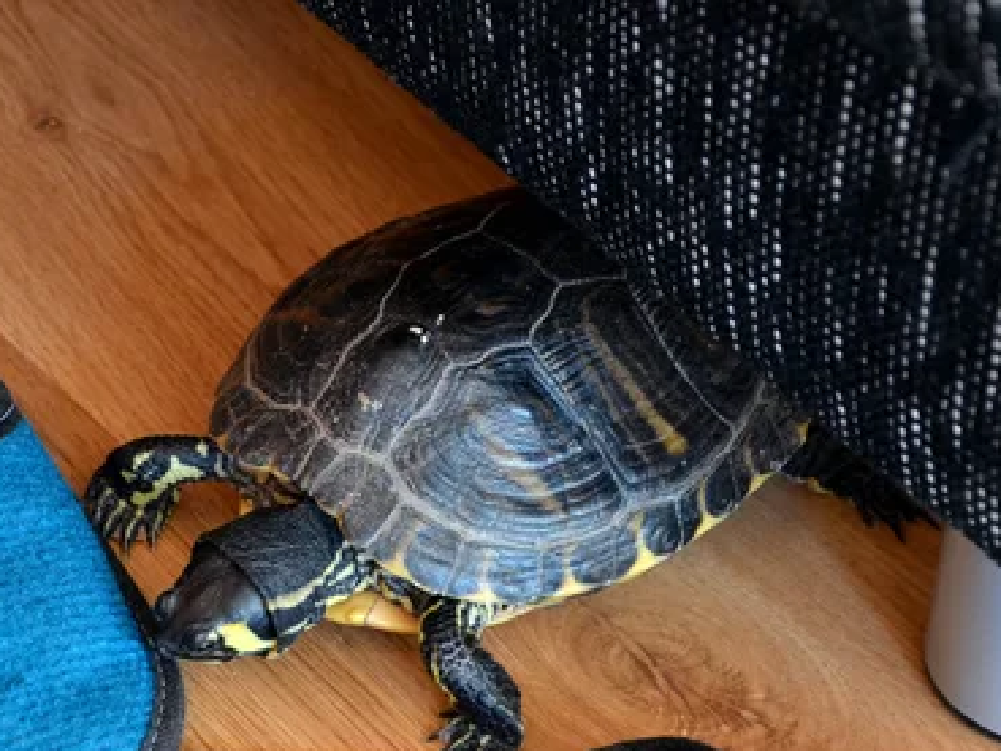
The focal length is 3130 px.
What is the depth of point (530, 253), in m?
1.038
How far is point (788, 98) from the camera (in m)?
0.844
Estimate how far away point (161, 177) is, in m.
1.185
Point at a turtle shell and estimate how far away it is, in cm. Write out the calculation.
Pixel: (500, 408)
Edge pixels: (240, 359), (788, 456)
Size in pixels = sqrt((788 - 240)**2 + (456 - 359)**2) = 557 px
True size ~ 18.2 cm
Depth = focal length * true size / size in pixels = 3130 * 18.2 / 557 = 102.3 cm
